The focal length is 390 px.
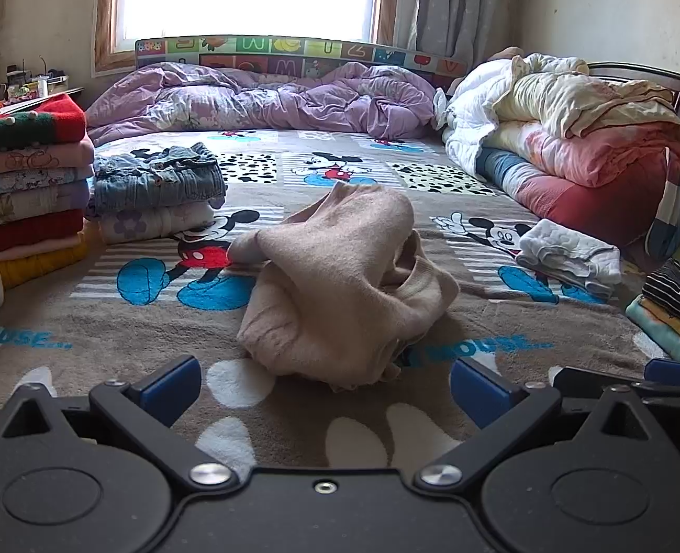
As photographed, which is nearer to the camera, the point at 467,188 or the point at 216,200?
the point at 216,200

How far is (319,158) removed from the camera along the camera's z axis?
3.858 ft

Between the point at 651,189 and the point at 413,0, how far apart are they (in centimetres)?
159.8

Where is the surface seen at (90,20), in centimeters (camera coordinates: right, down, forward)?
(-130.4, -134.8, 141.1)

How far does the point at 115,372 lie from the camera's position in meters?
0.367

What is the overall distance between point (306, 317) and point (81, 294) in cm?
34.4

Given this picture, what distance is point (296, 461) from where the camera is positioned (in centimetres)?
32.0

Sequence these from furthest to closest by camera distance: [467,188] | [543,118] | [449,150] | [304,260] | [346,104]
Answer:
1. [346,104]
2. [449,150]
3. [467,188]
4. [543,118]
5. [304,260]

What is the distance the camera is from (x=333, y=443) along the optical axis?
1.122ft

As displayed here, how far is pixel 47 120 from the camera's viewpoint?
389 millimetres

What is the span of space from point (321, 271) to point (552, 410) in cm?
29.5

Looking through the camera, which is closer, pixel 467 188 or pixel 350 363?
pixel 350 363

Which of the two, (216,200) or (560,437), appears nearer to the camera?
(560,437)

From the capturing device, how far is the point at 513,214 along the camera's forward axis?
0.909 meters

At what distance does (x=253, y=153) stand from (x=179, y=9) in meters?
1.186

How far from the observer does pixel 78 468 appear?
5.2 centimetres

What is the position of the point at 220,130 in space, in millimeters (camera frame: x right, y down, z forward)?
(-499, -611, 1507)

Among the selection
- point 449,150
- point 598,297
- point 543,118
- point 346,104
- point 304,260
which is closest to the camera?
point 304,260

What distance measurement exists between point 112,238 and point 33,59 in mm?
1929

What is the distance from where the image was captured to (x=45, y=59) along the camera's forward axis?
144.3 cm

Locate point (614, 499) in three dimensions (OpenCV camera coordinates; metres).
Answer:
(0.047, 0.037, 0.045)

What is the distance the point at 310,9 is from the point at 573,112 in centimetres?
154.0

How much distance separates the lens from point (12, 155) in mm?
366
